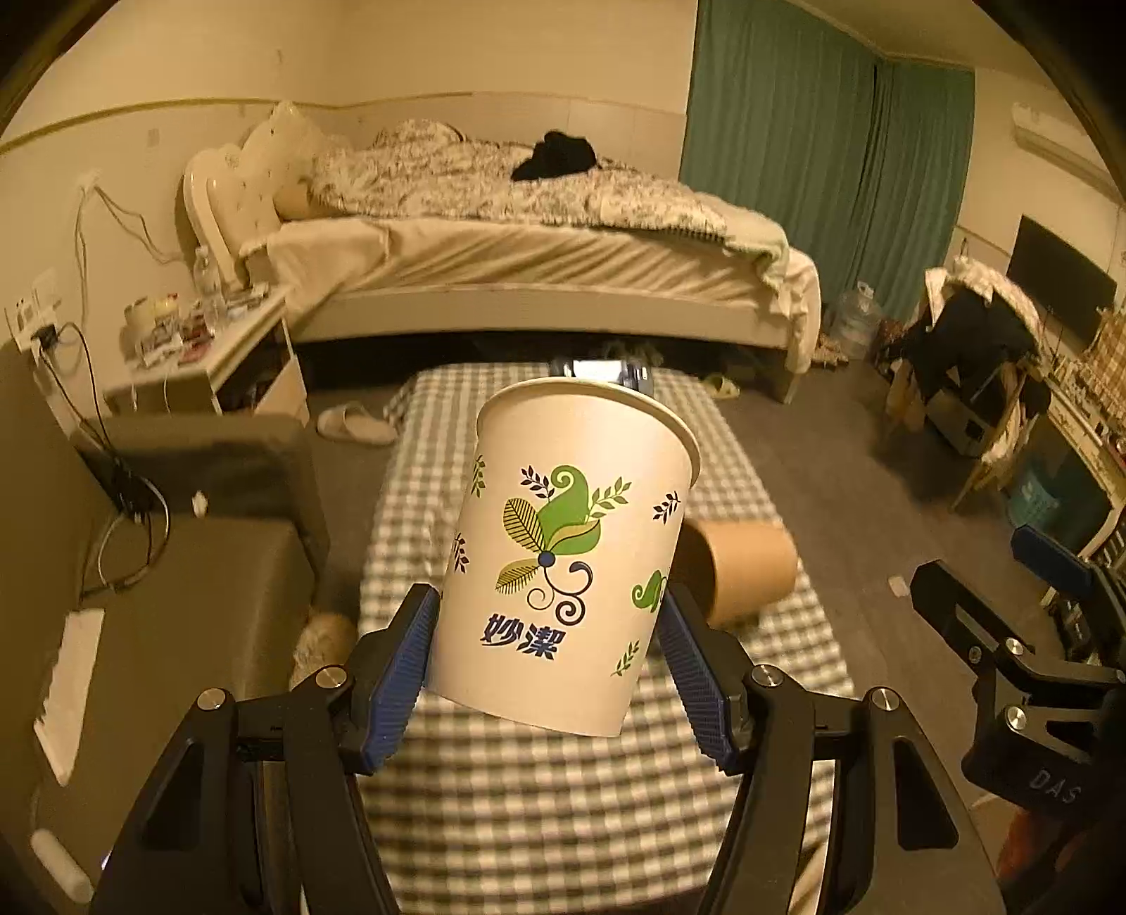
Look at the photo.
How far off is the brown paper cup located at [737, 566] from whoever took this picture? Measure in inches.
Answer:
Roughly 10.8 in from the viewpoint.
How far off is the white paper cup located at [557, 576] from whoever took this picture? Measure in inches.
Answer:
Roughly 3.7 in from the viewpoint.
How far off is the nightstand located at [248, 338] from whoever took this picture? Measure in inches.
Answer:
Roughly 33.0 in from the viewpoint.
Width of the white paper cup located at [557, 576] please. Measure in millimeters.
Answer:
It measures about 55 mm.
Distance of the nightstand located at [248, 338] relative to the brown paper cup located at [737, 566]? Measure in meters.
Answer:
Close to 1.112 m.
